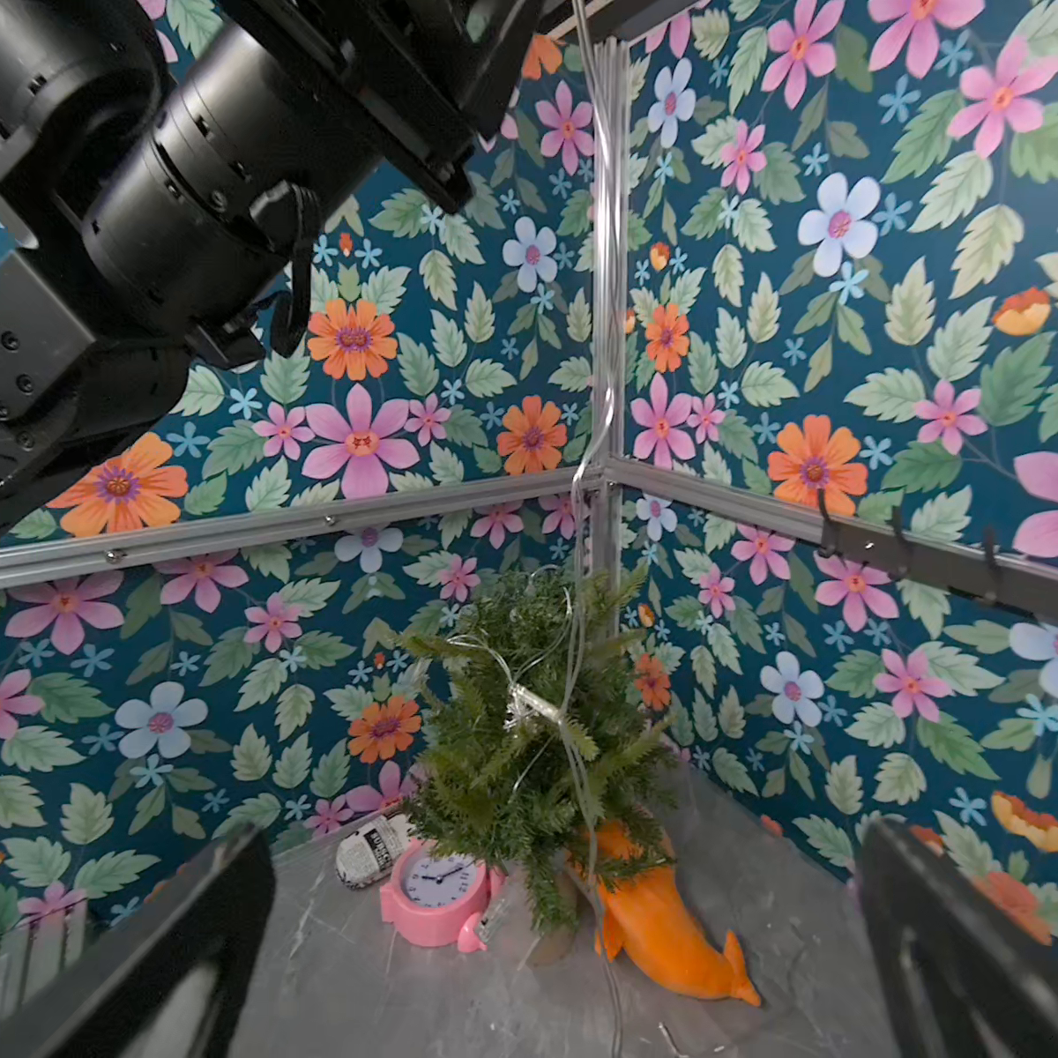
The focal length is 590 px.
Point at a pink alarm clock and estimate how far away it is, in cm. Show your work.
Position in the image: (437, 890)
Edges: (386, 881), (482, 913)
Size in the image = √((482 − 386)² + (913 − 881)²) = 101 px
Actual size ≈ 11.1 cm
Depth = focal length × actual size / size in the image = 590 × 11.1 / 101 = 64.8 cm
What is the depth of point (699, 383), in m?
0.779
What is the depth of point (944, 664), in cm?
58.8
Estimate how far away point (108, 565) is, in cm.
58.7
